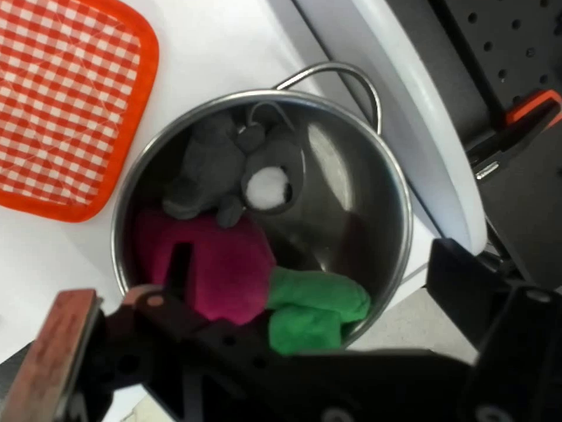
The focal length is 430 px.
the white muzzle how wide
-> 0.02m.
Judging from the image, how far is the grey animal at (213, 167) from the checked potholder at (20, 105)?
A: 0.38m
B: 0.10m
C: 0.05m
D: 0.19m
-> B
